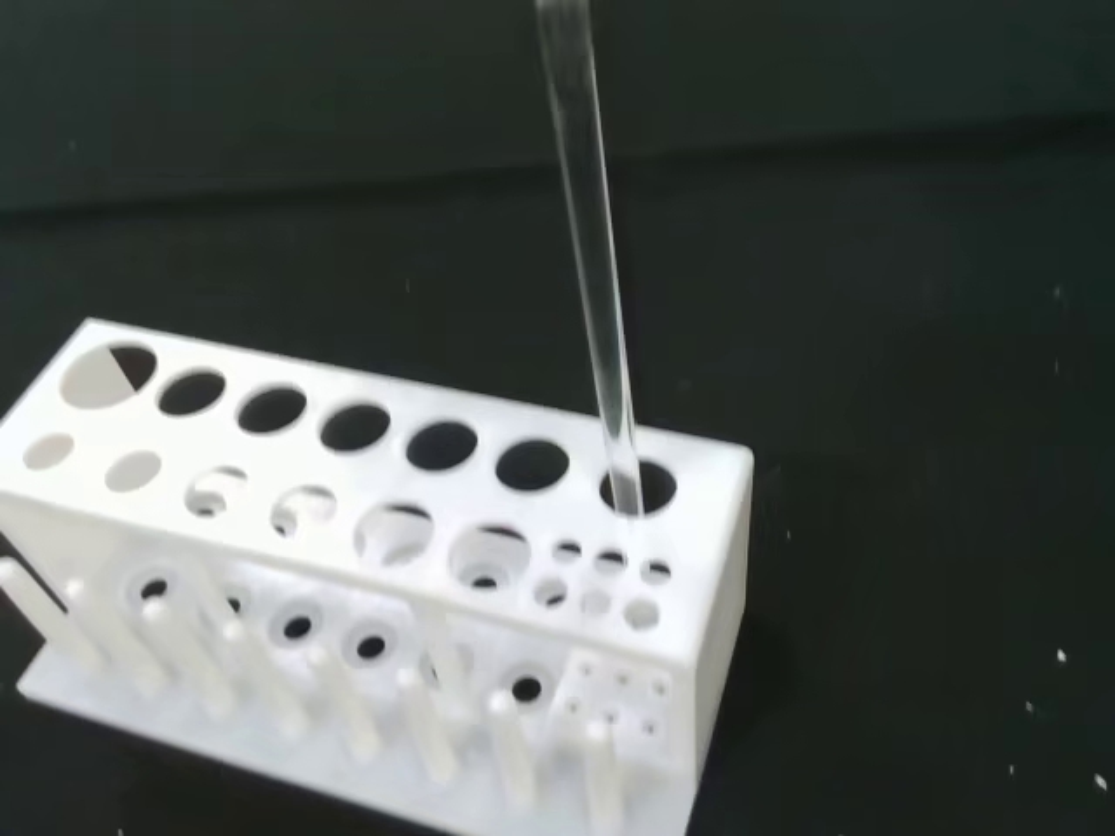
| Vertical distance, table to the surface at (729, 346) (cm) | 0.0 |
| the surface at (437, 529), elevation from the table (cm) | 8.8 |
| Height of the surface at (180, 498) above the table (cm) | 8.7 |
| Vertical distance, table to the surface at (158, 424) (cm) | 8.6 |
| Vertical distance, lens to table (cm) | 32.6 |
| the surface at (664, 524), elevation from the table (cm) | 8.8 |
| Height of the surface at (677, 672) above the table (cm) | 8.2 |
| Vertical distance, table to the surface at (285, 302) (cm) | 0.0 |
